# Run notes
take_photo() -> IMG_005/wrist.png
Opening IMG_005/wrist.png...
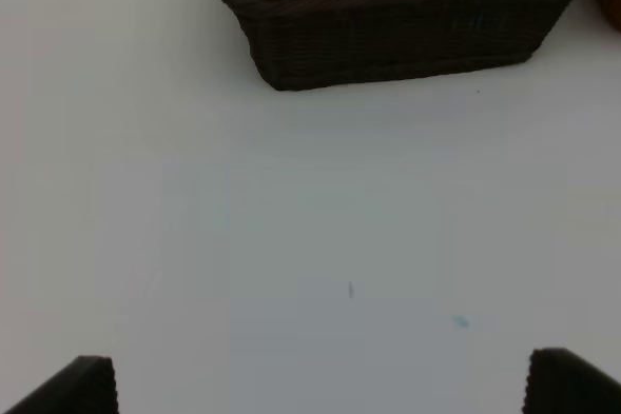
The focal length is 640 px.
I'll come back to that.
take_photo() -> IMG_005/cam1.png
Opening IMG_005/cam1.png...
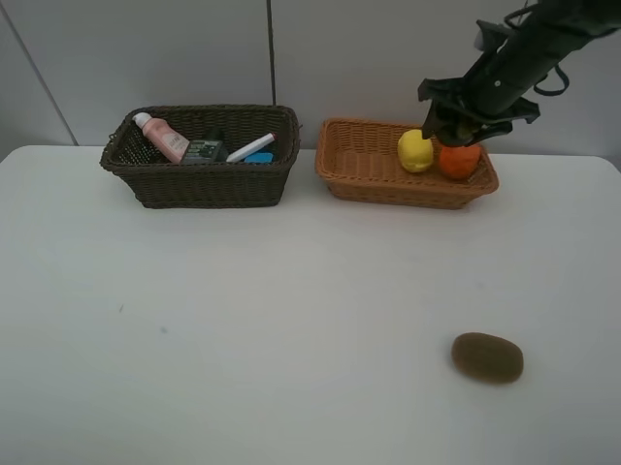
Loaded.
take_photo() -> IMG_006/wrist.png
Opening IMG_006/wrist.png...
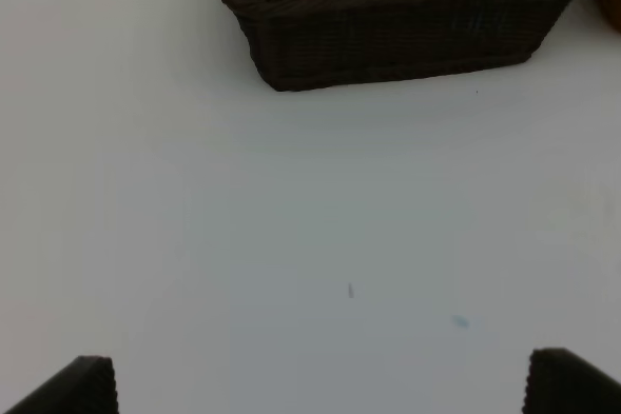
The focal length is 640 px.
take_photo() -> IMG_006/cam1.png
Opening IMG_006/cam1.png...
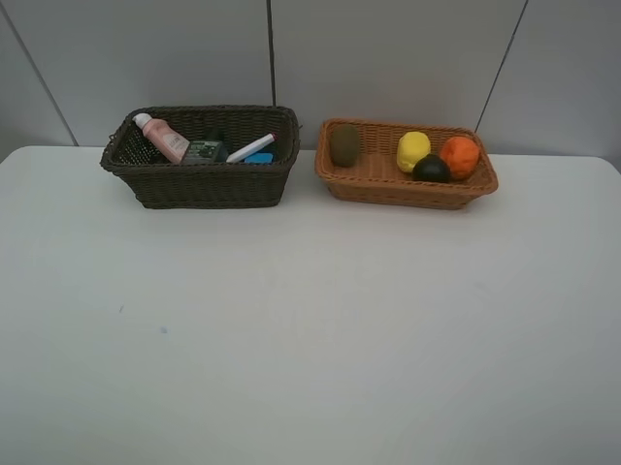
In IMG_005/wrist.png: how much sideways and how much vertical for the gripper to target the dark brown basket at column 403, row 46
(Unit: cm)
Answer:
right: 6.6 cm, up: 1.3 cm
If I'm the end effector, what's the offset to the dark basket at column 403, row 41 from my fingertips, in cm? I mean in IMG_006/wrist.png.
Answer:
right: 6.6 cm, up: 1.5 cm, forward: 34.2 cm
